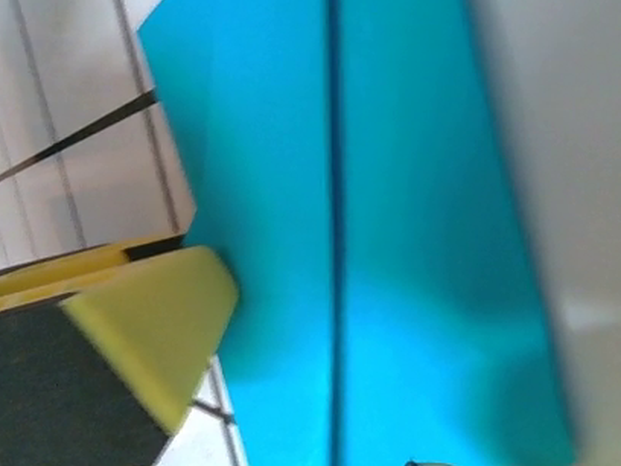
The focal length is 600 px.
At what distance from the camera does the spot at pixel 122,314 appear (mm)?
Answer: Approximately 116 mm.
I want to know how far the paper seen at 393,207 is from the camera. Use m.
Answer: Roughly 0.105 m from the viewpoint.
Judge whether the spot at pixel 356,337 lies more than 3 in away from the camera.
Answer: Yes.
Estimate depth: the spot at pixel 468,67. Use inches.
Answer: About 3.5 in.
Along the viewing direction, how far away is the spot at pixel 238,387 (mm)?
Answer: Around 155 mm.
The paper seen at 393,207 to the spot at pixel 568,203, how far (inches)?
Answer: Approximately 1.2 in.
